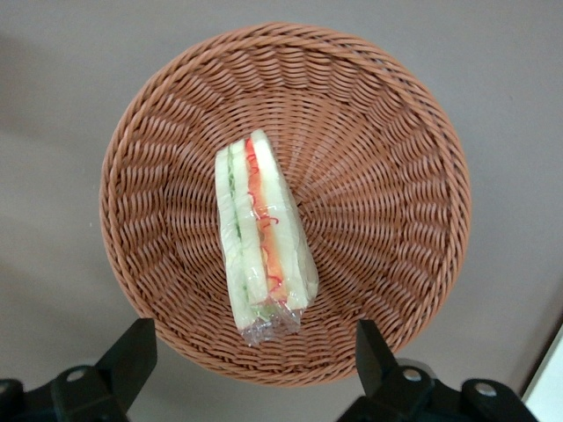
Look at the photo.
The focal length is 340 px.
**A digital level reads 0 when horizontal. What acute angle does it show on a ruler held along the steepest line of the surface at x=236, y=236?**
44°

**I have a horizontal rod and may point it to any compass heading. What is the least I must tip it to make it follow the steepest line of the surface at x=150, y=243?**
59°

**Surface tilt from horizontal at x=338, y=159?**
4°

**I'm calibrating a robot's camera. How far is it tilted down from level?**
78°

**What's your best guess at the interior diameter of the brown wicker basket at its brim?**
27.2 centimetres

